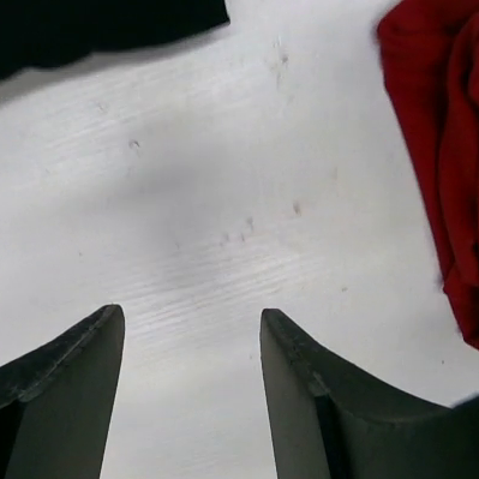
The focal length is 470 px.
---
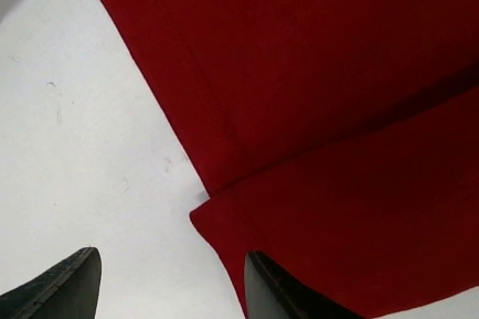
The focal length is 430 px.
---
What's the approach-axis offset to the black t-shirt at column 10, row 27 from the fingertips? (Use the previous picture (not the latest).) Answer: 0.117 m
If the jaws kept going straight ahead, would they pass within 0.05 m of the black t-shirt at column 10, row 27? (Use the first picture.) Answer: no
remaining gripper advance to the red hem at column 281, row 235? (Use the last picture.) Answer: 0.036 m
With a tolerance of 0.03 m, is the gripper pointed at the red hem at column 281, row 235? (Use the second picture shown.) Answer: no
